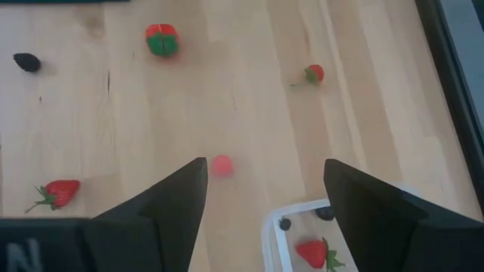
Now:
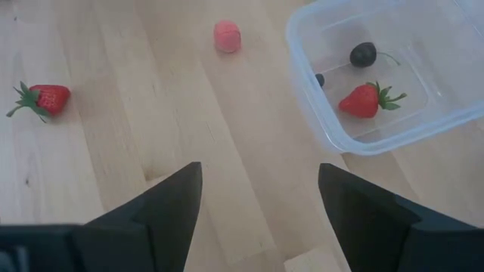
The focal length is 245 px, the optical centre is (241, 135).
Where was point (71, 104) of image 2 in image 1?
[76, 200]
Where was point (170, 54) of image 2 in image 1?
[171, 170]
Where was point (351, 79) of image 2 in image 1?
[312, 227]
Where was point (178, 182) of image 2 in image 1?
on the gripper
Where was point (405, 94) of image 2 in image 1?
hidden
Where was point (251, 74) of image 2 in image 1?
[234, 204]
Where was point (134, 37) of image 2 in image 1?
[142, 146]
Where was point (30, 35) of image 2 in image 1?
[48, 122]
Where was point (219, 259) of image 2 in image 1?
out of view
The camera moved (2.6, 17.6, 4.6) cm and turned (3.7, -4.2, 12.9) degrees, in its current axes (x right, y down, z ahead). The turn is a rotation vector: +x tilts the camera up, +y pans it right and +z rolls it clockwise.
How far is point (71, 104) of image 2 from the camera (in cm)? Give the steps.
In image 1: (76, 200)
Lens distortion: small
Corrected for the turn = (76, 200) rotated by (-3.7, 4.2, -12.9) degrees = (117, 247)
Disparity in y = 247 - 104 = 143 px
Pixels from centre = 247 - 135 = 112 px
Depth = (focal length * move down - pixels from centre * move ahead) / disparity = (245 * 17.6 - 112 * 4.6) / 143 = (4312 - 515.2) / 143 = 3796.8 / 143 = 26.6 cm
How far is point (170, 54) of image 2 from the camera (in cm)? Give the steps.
In image 1: (171, 170)
Lens distortion: small
Corrected for the turn = (171, 170) rotated by (-3.7, 4.2, -12.9) degrees = (200, 198)
Disparity in y = 198 - 54 = 144 px
Pixels from centre = 198 - 135 = 63 px
Depth = (focal length * move down - pixels from centre * move ahead) / disparity = (245 * 17.6 - 63 * 4.6) / 144 = (4312 - 289.8) / 144 = 4022.2 / 144 = 27.9 cm
